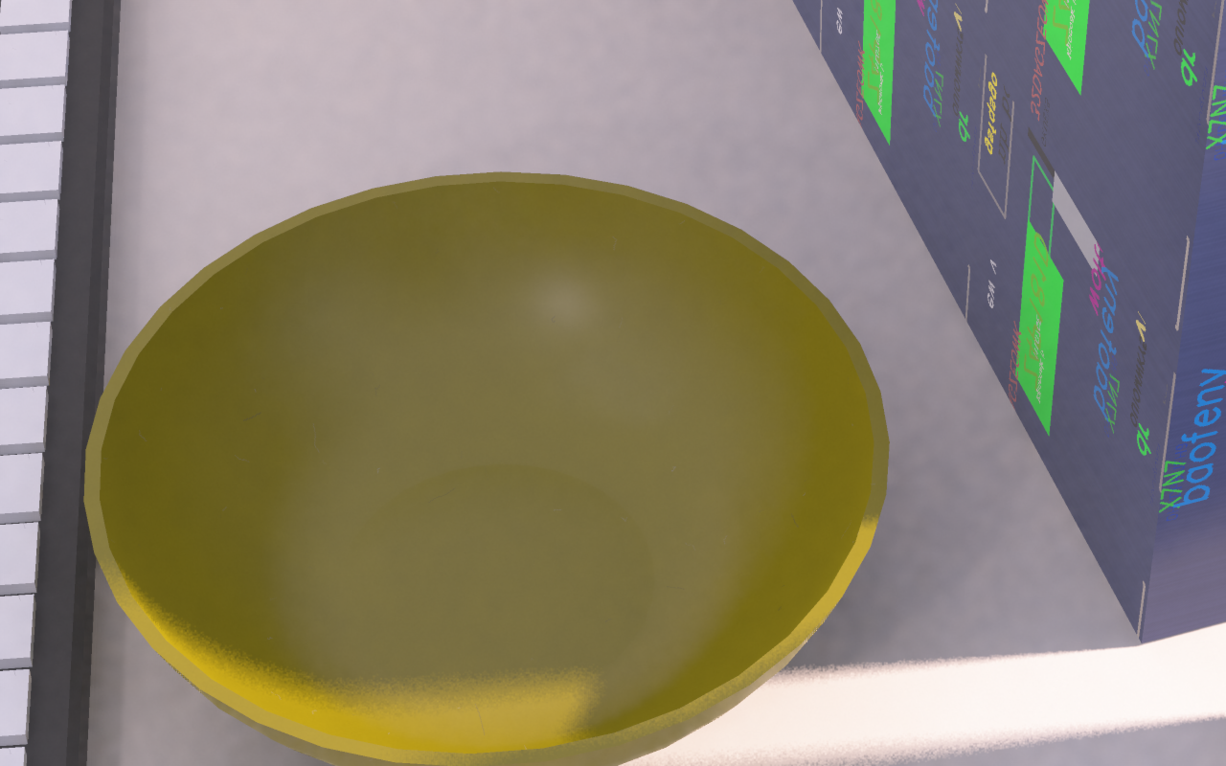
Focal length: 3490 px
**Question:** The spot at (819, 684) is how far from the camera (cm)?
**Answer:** ~68.9 cm

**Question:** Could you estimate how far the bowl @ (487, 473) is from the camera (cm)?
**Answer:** ~72.5 cm

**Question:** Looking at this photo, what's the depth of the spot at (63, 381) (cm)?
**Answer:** ~73.3 cm

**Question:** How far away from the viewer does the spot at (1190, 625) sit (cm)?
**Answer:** ~69.4 cm

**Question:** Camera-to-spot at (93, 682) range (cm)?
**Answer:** ~69.5 cm

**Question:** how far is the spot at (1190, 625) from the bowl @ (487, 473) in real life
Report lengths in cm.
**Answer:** ~14.7 cm

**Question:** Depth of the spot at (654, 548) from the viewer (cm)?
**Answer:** ~70.9 cm

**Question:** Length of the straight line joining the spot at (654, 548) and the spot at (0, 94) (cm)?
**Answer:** ~19.6 cm

